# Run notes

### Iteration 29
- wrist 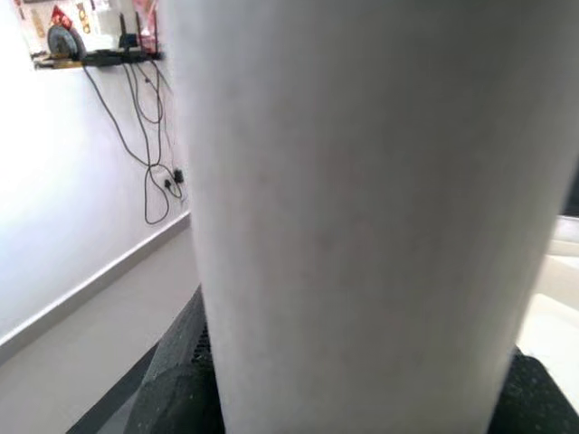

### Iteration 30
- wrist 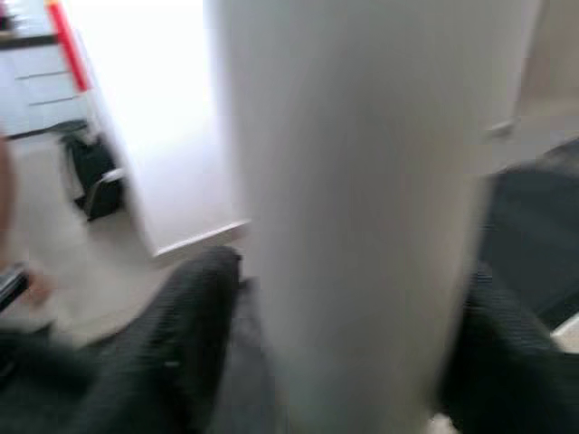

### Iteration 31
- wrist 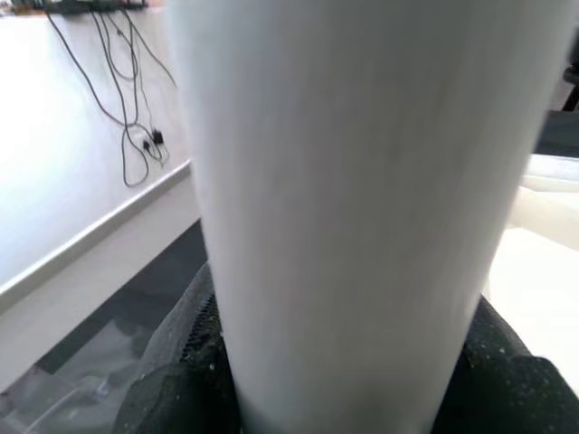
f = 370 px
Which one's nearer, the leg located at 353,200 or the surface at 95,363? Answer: the leg located at 353,200
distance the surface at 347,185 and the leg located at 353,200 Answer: 2 mm
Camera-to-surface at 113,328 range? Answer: 217 mm
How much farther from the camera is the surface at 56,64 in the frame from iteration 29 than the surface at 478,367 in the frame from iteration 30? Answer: 995 mm
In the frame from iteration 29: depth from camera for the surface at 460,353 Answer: 58 mm
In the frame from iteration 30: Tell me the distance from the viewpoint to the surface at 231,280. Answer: 84 mm
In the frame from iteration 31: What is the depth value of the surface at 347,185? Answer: 47 mm
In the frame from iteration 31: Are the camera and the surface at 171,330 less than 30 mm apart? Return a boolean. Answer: false
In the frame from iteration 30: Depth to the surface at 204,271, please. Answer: 76 mm
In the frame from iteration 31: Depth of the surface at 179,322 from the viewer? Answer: 65 mm
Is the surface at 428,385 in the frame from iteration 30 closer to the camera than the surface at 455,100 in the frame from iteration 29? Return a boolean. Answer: false
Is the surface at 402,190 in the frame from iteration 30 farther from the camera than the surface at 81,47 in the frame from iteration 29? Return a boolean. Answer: false
